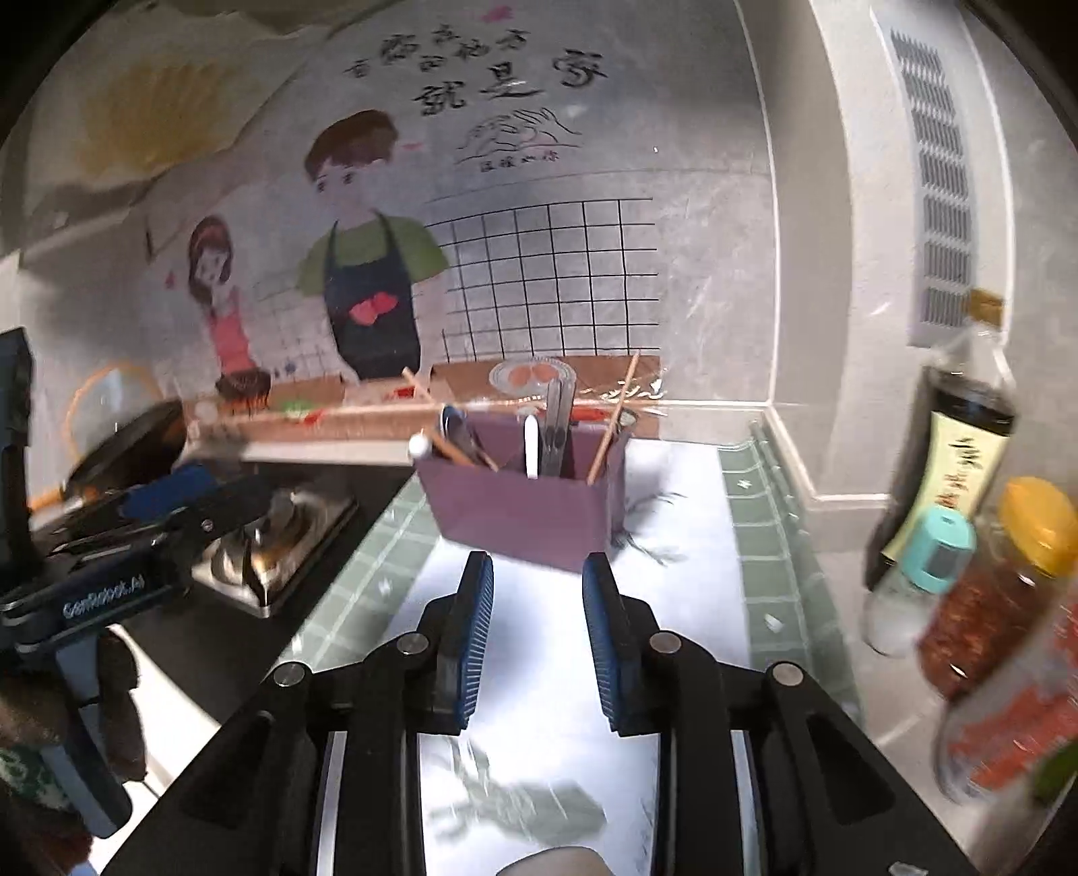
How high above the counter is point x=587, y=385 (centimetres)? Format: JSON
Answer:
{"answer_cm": 7.6}
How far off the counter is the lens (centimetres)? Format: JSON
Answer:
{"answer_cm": 27.7}
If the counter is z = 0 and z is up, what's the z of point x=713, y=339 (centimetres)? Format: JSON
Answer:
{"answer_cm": 13.8}
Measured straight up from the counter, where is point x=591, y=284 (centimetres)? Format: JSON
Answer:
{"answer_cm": 20.6}
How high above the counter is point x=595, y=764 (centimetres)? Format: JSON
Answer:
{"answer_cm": 0.0}
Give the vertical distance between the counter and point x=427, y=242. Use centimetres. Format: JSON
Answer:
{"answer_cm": 28.6}
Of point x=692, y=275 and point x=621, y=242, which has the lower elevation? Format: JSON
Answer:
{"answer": "point x=692, y=275"}
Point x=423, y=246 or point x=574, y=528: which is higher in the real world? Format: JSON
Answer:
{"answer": "point x=423, y=246"}
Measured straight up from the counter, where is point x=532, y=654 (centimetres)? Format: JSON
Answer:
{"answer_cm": 0.0}
